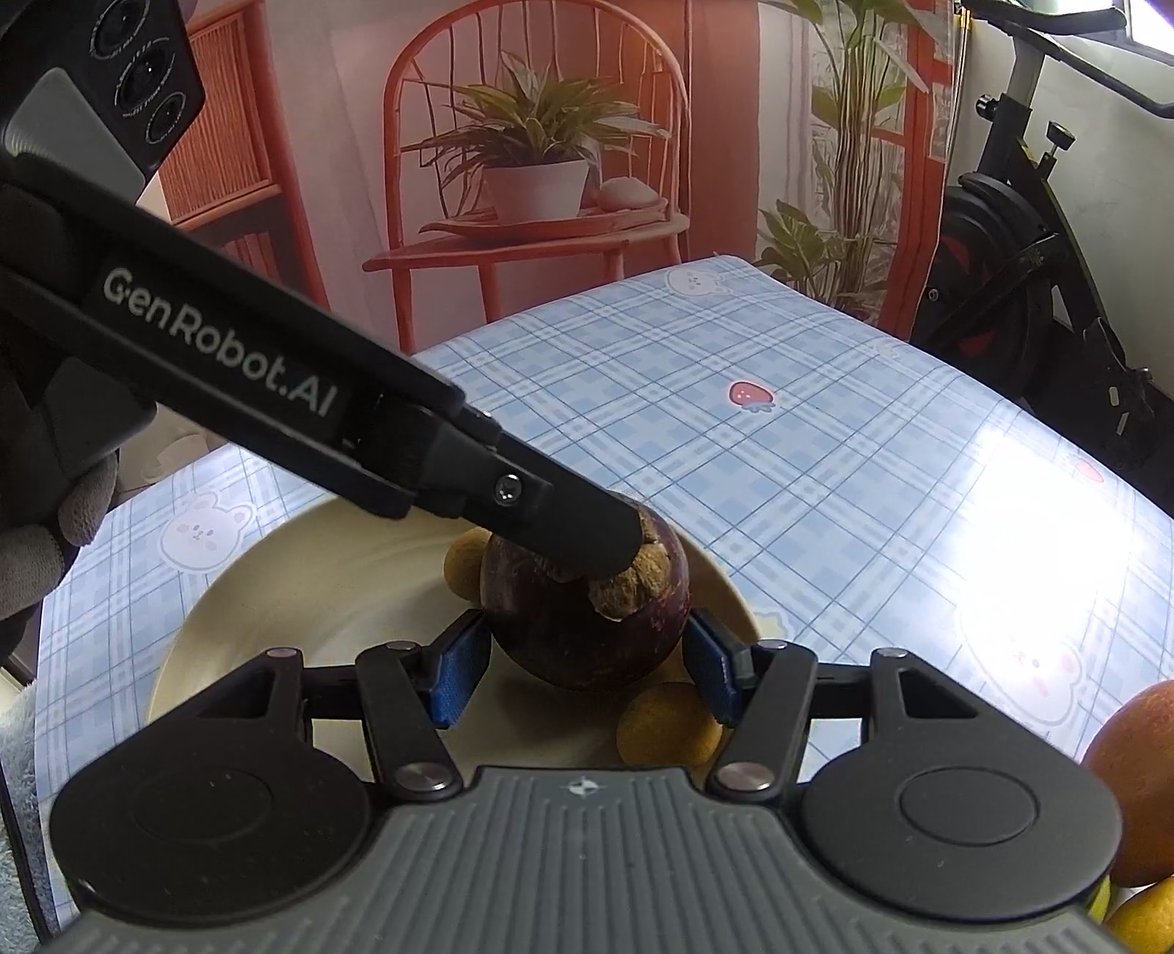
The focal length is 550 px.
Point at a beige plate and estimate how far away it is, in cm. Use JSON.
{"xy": [340, 581], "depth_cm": 19.3}
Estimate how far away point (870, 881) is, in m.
0.037
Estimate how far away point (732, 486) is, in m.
0.235
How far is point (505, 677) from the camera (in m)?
0.167
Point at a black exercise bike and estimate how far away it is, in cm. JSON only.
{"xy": [1009, 246], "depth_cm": 70.4}
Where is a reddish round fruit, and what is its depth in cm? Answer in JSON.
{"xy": [572, 630], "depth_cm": 11.8}
